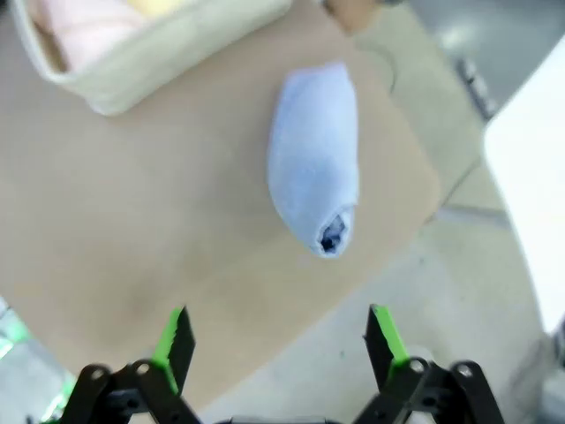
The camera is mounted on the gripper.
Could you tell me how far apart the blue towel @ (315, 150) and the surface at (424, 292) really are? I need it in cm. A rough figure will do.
154
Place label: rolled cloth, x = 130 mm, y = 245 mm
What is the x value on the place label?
130 mm
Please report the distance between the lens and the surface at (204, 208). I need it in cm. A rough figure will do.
37
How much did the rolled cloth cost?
Can't tell from the photo.
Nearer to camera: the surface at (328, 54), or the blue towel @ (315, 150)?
blue towel @ (315, 150)
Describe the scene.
A rolled light blue cloth lies on a brown surface, with a pale bin holding pink and yellow items at the top left. Two black gripper fingers with bright green inner faces reach in from the bottom. A light grey floor and a white surface are visible on the right.
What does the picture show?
A gripper with black and green fingers is above a brown surface that holds a rolled blue cloth and a pale bin.
